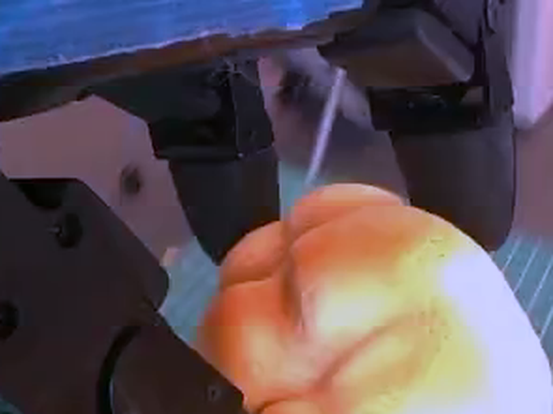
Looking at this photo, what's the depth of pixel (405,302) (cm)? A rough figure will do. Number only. 11
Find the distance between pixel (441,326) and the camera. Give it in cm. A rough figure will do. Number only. 11
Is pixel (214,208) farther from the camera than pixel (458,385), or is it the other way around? pixel (214,208)
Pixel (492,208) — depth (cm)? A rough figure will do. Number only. 15
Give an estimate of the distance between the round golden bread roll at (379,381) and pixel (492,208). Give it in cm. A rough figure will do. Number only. 6
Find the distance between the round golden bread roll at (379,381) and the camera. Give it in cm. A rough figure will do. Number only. 11
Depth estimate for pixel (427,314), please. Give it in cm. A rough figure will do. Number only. 11
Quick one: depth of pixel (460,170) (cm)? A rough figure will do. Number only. 14
